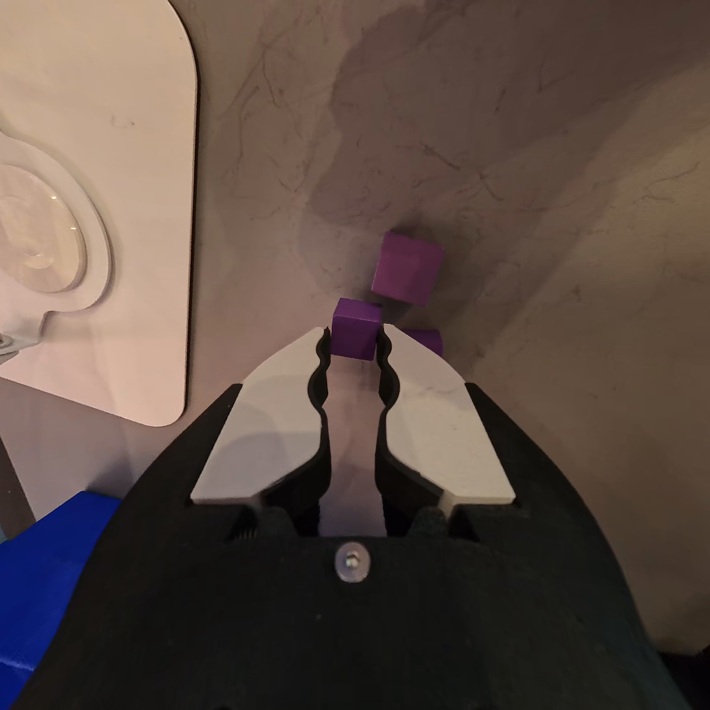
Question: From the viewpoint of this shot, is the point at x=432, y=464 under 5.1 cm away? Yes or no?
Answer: no

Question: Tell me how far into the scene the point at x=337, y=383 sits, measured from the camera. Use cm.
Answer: From where the picture was taken, the point at x=337, y=383 is about 17.8 cm away.

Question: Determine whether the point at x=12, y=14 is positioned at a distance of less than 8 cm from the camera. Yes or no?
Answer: no

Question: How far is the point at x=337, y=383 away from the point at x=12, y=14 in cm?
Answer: A straight line from the point at x=337, y=383 to the point at x=12, y=14 would be 21.3 cm long.

